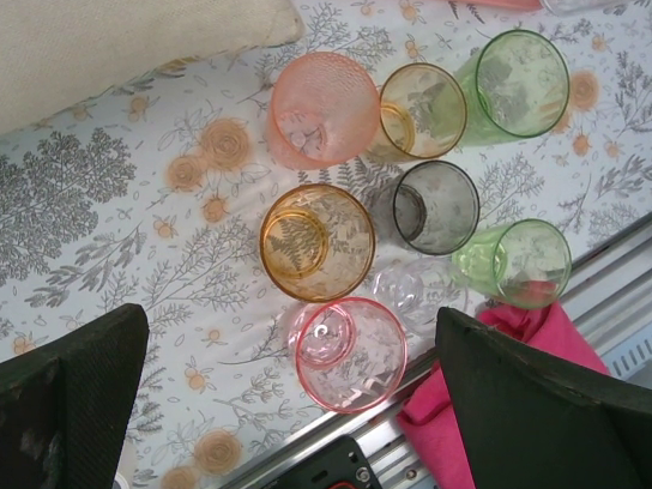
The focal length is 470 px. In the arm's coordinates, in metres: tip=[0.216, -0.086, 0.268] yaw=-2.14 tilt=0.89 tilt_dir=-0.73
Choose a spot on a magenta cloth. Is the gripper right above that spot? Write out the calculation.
Magenta cloth: pixel (547, 330)
Spot straight below the gripper: (235, 279)
Gap right in the image ~ 0.270 m
Gap up in the image ~ -0.045 m
Image right, in the arm's axes = (cos(yaw), sin(yaw)) = (cos(-2.14), sin(-2.14)) = (-0.539, -0.842)
Image up, in the arm's axes = (-sin(yaw), cos(yaw)) = (0.842, -0.539)
Move = gap right * image right + gap up * image up = 0.270 * (-0.539, -0.842) + (-0.045) * (0.842, -0.539) = (-0.183, -0.203) m
Target = tip + move = (0.216, -0.086) + (-0.183, -0.203) = (0.033, -0.289) m
Distance to move = sqrt((-0.183)**2 + (-0.203)**2) = 0.273 m
Lined up (within 0.02 m)? 0.273 >= 0.02, so no
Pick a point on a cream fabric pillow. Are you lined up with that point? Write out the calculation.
Cream fabric pillow: pixel (11, 44)
Spot straight below the gripper: (235, 279)
Gap right in the image ~ -0.134 m
Gap up in the image ~ 0.140 m
Image right, in the arm's axes = (cos(yaw), sin(yaw)) = (cos(-2.14), sin(-2.14)) = (-0.539, -0.842)
Image up, in the arm's axes = (-sin(yaw), cos(yaw)) = (0.842, -0.539)
Move = gap right * image right + gap up * image up = -0.134 * (-0.539, -0.842) + 0.140 * (0.842, -0.539) = (0.190, 0.037) m
Target = tip + move = (0.216, -0.086) + (0.190, 0.037) = (0.406, -0.049) m
Distance to move = sqrt(0.190**2 + 0.037**2) = 0.194 m
Lined up (within 0.02 m)? 0.194 >= 0.02, so no
